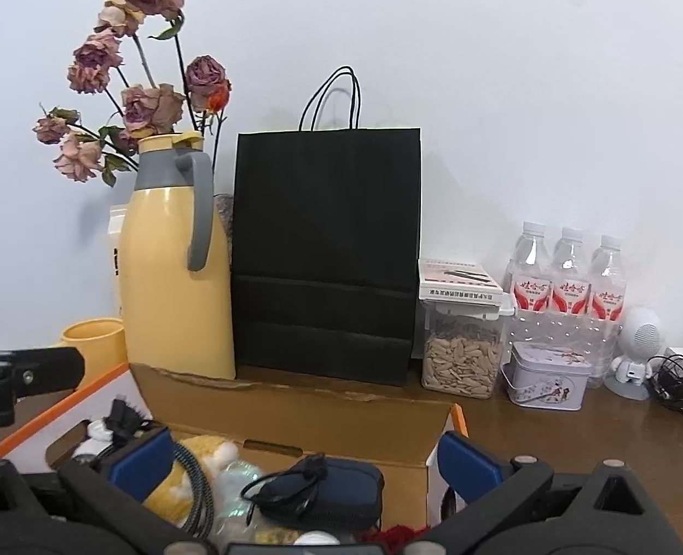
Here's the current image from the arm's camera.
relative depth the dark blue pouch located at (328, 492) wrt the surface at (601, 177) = -319 mm
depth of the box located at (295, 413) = 348 mm
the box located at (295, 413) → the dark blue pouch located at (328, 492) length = 156 mm
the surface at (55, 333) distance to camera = 818 mm
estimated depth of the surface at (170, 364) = 431 mm
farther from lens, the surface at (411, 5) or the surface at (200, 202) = The surface at (411, 5)
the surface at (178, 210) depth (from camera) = 416 mm
